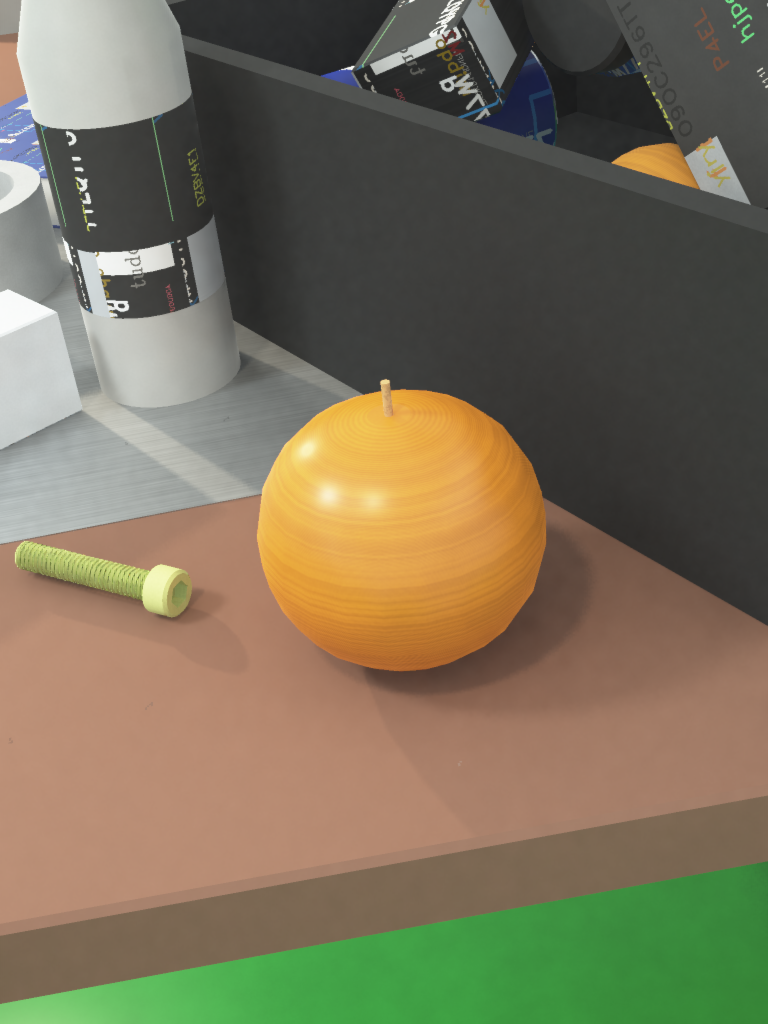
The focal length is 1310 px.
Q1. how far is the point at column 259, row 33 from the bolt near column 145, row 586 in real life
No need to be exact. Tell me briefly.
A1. Straight line: 33 cm.

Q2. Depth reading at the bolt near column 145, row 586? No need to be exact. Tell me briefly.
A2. 41 cm from the camera.

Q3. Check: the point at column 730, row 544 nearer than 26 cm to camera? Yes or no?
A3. No.

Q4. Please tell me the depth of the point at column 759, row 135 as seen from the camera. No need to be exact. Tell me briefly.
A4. Estimated at 43 cm.

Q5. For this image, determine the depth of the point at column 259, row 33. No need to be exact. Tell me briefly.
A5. Looks like 63 cm.

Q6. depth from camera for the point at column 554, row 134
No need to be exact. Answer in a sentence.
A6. The depth is 59 cm.

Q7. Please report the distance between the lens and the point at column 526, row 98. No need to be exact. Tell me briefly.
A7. 58 cm from the camera.

